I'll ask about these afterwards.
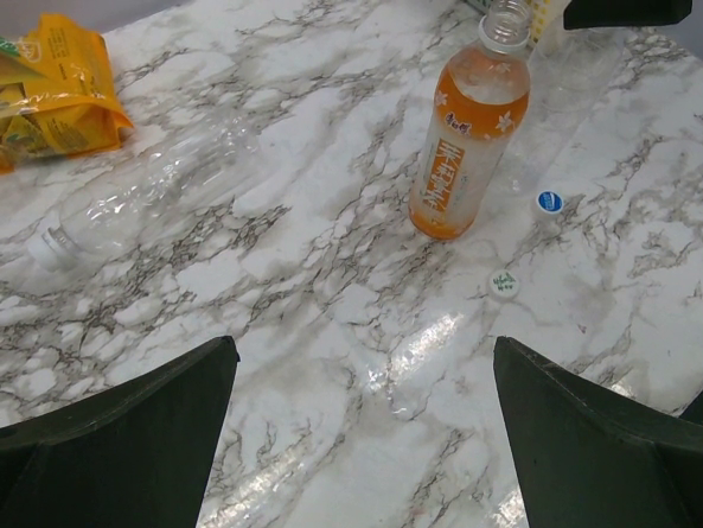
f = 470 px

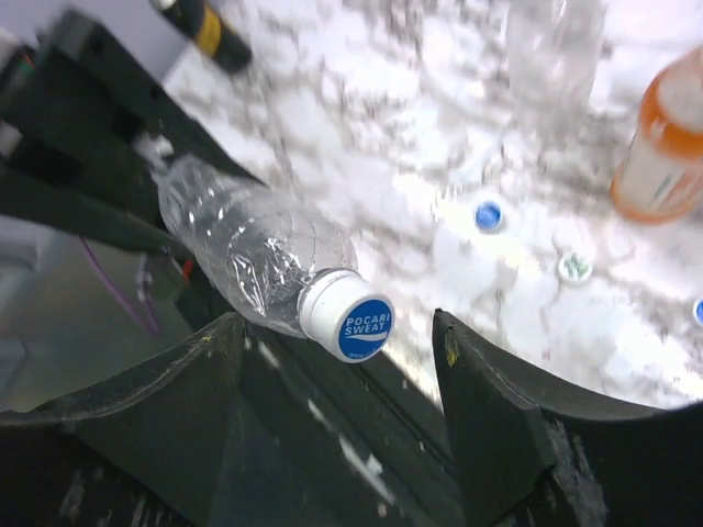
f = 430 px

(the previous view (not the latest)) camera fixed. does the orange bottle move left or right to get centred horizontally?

left

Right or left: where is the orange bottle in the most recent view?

right

